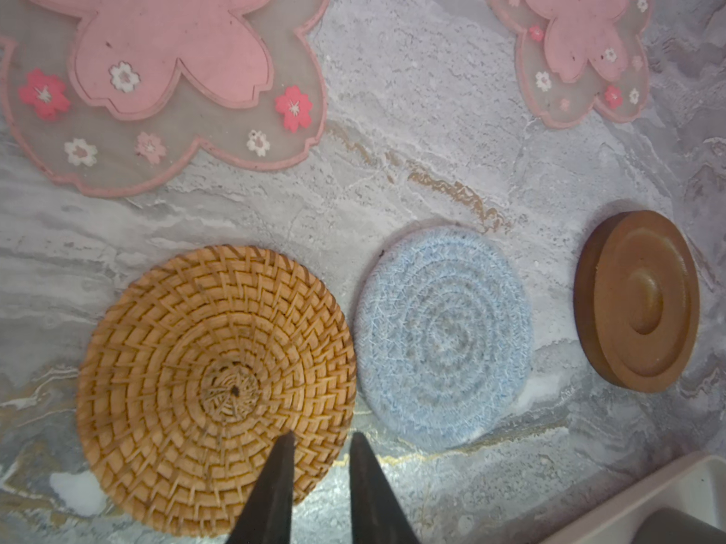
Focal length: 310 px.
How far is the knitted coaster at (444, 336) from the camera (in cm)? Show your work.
True size ~ 10.6 cm
Edge pixels: (430, 224), (455, 447)
Apparent size = sqrt((455 - 430)**2 + (447 - 224)**2) = 224 px
Distance from the camera = focal length * true size / apparent size = 310 * 10.6 / 224 = 14.7 cm
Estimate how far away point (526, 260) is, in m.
0.18
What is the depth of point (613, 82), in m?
0.21
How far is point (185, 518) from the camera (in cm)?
12.0
